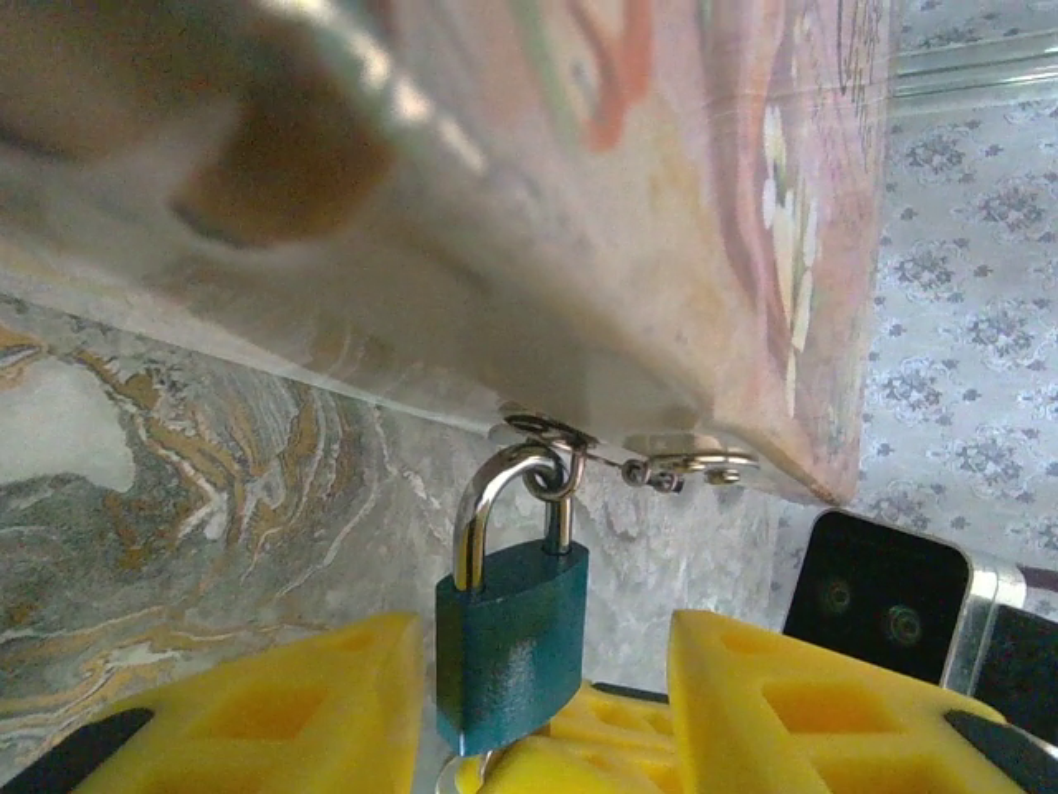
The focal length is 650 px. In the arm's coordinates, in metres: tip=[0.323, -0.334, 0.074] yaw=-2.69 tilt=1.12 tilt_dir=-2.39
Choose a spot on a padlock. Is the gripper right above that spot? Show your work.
Padlock: at (509, 636)
Going straight down, the gripper lands at: (249, 556)
Gap right in the picture ≈ -0.009 m, ignoring height (the point only appears right of the landing spot because of the viewpoint)
Gap up in the picture ≈ 0.005 m, ignoring height (the point only appears below the landing spot because of the viewpoint)
Picture right, in the arm's axes = (cos(yaw), sin(yaw)) = (cos(-2.69), sin(-2.69)) = (-0.900, -0.436)
Picture up, in the arm's axes = (-sin(yaw), cos(yaw)) = (0.436, -0.900)
Move = gap right · picture right + gap up · picture up = -0.009 · (-0.900, -0.436) + 0.005 · (0.436, -0.900) = (0.010, -0.001) m
Goal = tip + move = (0.323, -0.334) + (0.010, -0.001) = (0.333, -0.335) m
Distance to move = √(0.010² + (-0.001)²) = 0.010 m
Lined up (within 0.02 m)? 0.010 < 0.02, so yes
